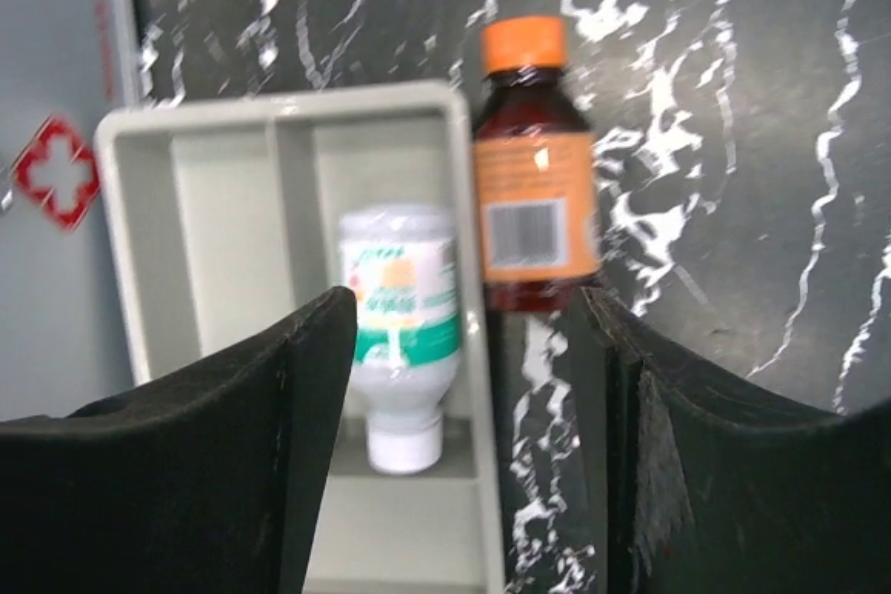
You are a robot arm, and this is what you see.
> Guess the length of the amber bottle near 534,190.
My estimate is 98 millimetres.
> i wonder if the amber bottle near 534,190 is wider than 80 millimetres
no
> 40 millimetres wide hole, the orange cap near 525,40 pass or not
yes
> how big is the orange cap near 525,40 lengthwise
Estimated 27 millimetres.
